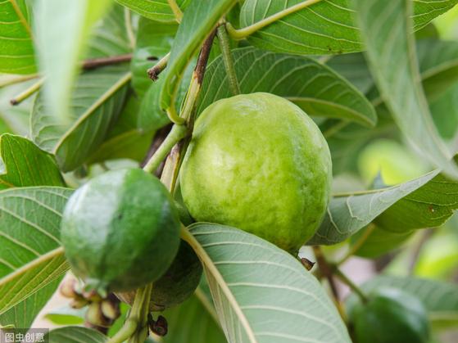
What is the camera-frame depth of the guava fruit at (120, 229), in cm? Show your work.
Edges: (122, 168), (122, 292)
Real size parallel to the image plane ≈ 4.5 cm
Apparent size = 292 − 168 = 124 px
Focal length ≈ 1020 px
Distance from the camera = focal length × real size ÷ apparent size = 1020 × 4.5 ÷ 124 = 37.0 cm
